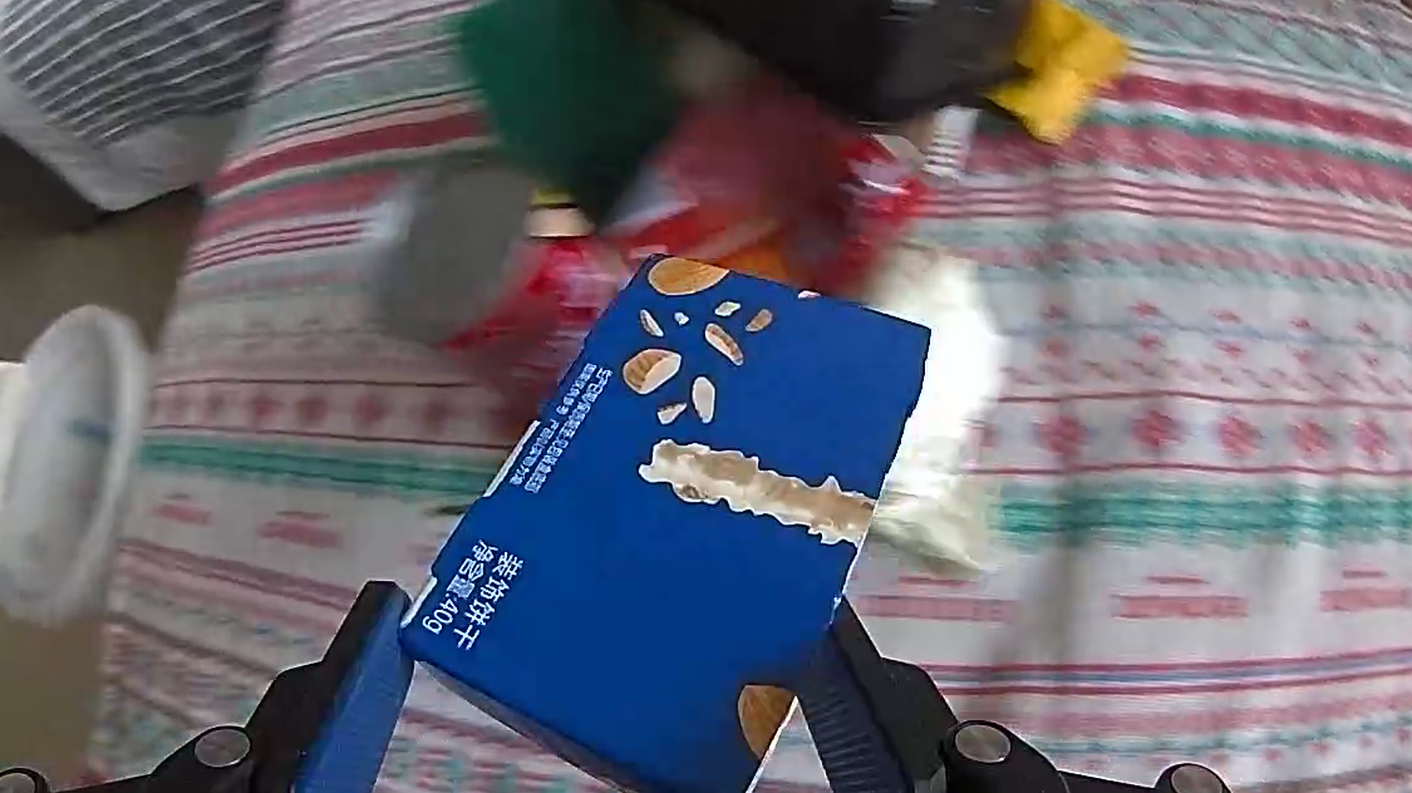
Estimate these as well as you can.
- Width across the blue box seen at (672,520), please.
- About 2.2 inches.
